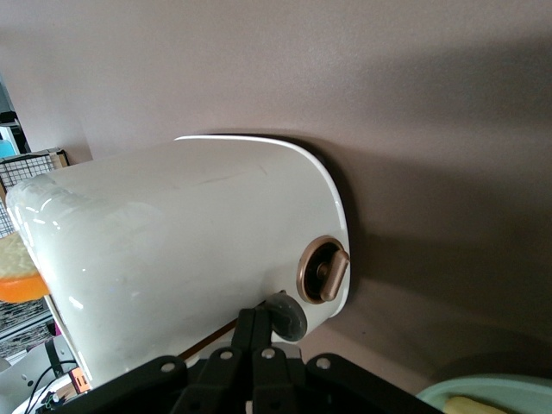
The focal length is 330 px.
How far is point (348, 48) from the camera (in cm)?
18.2
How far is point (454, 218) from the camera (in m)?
0.168
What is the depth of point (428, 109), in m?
0.161
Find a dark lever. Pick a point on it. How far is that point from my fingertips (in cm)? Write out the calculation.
Where the fingertips would meet: at (258, 322), depth: about 15.5 cm
Dark lever: at (285, 316), depth: about 15.7 cm
Forward = object depth - fingertip depth = 15.7 - 15.5 = 0.2 cm
Right of the fingertips: about 1.3 cm
Down from the fingertips: about -0.2 cm
Total distance = sqrt(forward^2 + right^2 + down^2) = sqrt(0.2^2 + 1.3^2 + (-0.2)^2) = 1.3 cm
